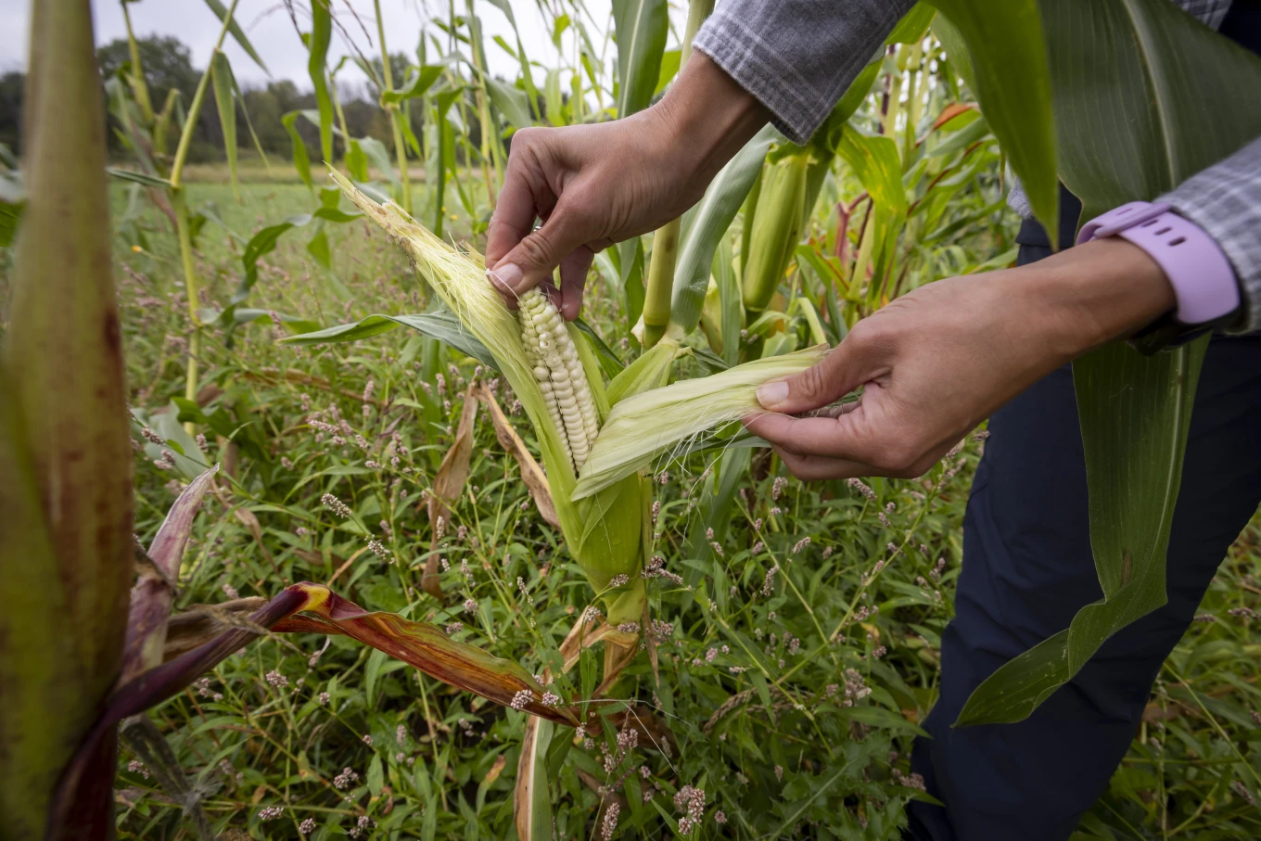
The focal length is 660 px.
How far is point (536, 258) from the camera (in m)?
0.36
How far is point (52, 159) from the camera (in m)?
0.15
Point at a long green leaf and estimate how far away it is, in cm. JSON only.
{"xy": [1117, 515], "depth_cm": 28.8}
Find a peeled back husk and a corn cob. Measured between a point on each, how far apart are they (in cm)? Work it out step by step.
Peeled back husk: at (501, 333), depth ≈ 36.2 cm
Corn cob: at (559, 375), depth ≈ 36.2 cm
Difference in the image plane ≈ 3.9 cm
Depth difference = 36.2 − 36.2 = 0.0 cm
Total distance = √(difference in the image plane² + depth difference²) = √(3.9² + 0.0²) = 3.9 cm
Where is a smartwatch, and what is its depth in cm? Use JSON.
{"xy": [1178, 265], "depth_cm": 26.0}
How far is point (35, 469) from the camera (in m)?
0.16
